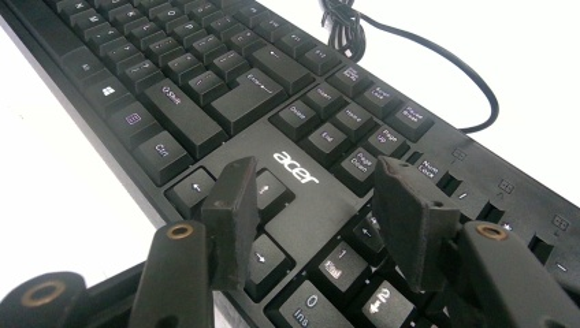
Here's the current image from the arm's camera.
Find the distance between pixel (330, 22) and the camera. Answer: 22 centimeters.
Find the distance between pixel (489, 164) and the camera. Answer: 13 centimeters.
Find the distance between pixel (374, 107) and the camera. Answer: 15 centimeters.
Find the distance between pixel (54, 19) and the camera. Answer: 17 centimeters.
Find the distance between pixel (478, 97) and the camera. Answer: 19 centimeters.
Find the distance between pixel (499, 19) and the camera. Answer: 25 centimeters.
